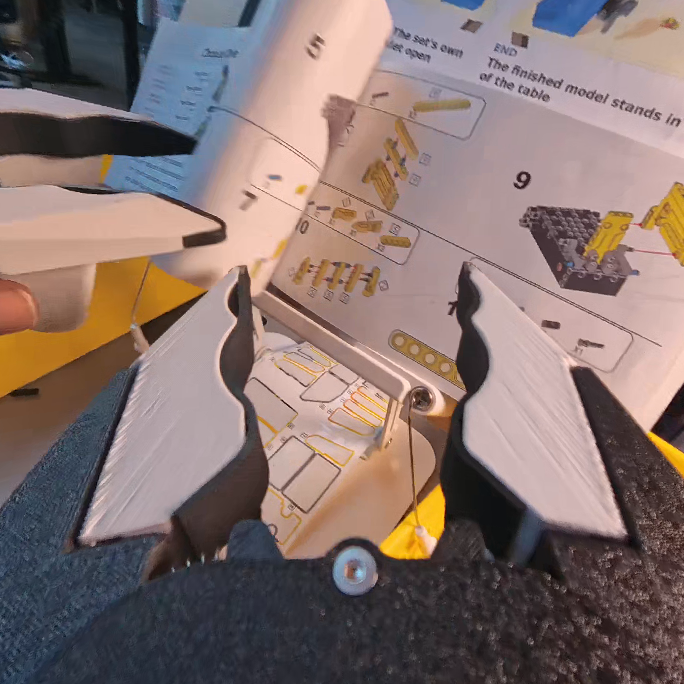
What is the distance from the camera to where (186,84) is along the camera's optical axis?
242 mm

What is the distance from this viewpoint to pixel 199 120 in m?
0.231

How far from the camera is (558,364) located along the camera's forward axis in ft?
0.293

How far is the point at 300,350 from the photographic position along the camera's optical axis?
1.347 feet

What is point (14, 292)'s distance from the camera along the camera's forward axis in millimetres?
131

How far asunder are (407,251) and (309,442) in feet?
0.671

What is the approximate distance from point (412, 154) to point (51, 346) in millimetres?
320

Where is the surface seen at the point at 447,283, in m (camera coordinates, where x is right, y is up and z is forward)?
(0.049, 0.028, 0.179)

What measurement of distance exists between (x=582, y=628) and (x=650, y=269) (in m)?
0.148

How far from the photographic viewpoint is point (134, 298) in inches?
15.22

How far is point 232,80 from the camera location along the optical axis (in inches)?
5.78

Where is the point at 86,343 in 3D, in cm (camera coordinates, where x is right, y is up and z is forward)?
(-22.1, 0.2, 37.0)

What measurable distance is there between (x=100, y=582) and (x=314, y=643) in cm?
3.0

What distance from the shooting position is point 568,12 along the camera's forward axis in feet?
0.537

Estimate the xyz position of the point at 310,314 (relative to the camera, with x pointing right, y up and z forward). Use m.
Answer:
(-0.015, 0.016, 0.211)

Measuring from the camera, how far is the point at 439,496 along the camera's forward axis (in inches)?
9.01
